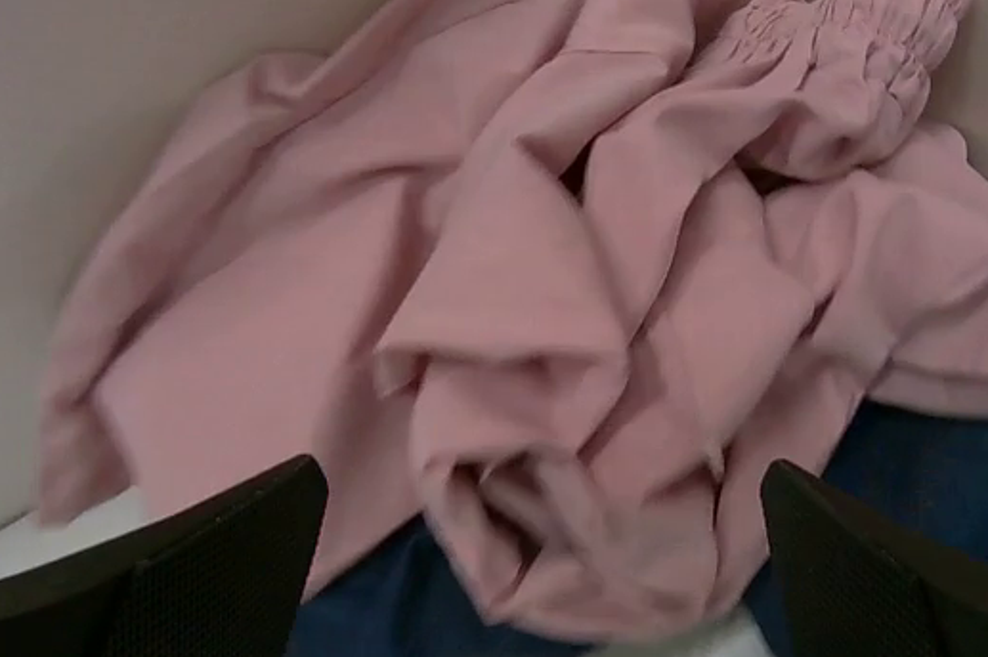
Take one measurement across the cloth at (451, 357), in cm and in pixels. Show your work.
Real size ≈ 34.7 cm
Endpoints: (165, 513), (925, 100)
Size in pixels = √((925 − 165)² + (513 − 100)²) = 865 px
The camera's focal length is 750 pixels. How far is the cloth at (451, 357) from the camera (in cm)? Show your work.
Distance from the camera = focal length × real size ÷ size in pixels = 750 × 34.7 ÷ 865 = 30.1 cm
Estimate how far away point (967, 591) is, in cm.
8.2
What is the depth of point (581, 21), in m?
0.288
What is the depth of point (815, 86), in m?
0.252
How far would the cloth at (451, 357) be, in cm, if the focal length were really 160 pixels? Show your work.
Distance from the camera = focal length × real size ÷ size in pixels = 160 × 34.7 ÷ 865 = 6.4 cm
